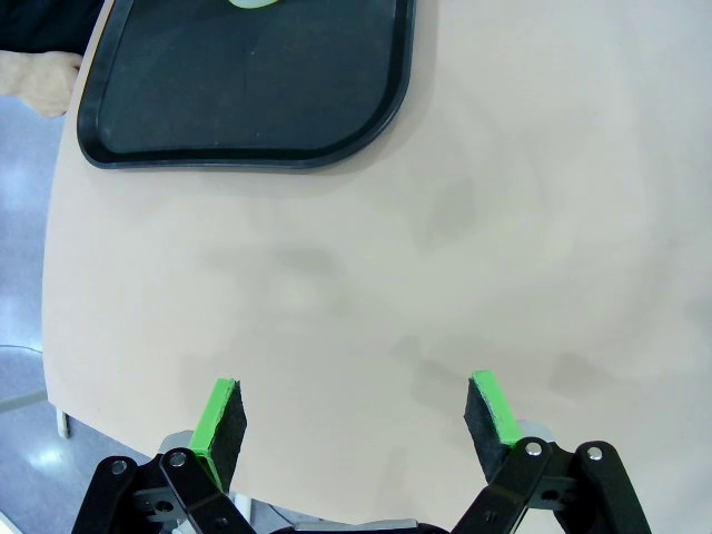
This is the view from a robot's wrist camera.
- What's the camera depth reading for the black tray located at [246, 100] in cm?
- 23.5 centimetres
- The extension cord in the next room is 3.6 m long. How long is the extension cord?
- 3.6 m
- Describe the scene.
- A black tray with rounded corners sits on a pale beige table, with part of a light green object at the top edge of the view. Two black gripper fingers with bright green edges reach in from the bottom. Someone's hand and dark sleeve show at the upper left, above a shiny grey-blue floor.
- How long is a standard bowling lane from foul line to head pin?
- It is 60 feet, or about 18.3 metres, long.
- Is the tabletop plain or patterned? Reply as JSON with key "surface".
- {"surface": "plain"}
